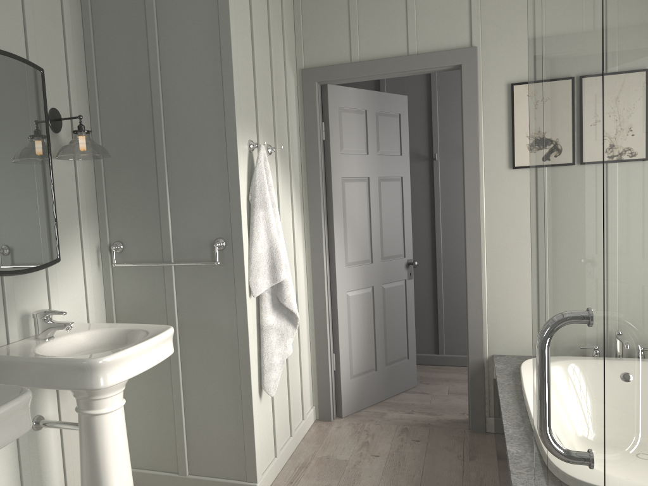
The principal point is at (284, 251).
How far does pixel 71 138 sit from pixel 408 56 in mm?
1890

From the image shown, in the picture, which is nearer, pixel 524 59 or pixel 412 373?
pixel 524 59

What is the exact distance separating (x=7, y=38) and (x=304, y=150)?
1740 millimetres

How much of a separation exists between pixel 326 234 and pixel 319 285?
32 centimetres

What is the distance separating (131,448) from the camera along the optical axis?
283 cm

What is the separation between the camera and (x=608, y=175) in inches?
26.3

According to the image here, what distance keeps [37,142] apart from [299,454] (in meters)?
2.08

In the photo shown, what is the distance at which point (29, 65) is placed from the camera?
7.59ft

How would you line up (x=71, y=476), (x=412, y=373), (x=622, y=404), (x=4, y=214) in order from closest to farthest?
(x=622, y=404), (x=4, y=214), (x=71, y=476), (x=412, y=373)

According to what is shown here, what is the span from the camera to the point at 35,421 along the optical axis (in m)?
2.31

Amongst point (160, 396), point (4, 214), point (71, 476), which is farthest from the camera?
point (160, 396)

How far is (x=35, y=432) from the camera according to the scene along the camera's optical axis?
2.32 m

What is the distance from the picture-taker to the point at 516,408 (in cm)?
241

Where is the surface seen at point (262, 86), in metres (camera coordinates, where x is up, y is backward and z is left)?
(0.84, -2.84, 0.11)

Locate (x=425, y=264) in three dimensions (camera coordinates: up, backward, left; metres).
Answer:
(-0.10, -4.57, -1.15)

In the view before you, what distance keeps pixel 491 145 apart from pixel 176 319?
1.95 m

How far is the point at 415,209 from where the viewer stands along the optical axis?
4.55 m

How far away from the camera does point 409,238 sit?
13.1 feet

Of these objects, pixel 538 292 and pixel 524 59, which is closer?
pixel 538 292

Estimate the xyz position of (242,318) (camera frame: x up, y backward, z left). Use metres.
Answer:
(-0.31, -2.56, 0.19)

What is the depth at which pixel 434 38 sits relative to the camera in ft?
10.3

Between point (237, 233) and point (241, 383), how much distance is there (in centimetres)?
70

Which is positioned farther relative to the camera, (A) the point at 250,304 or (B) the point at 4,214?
(A) the point at 250,304
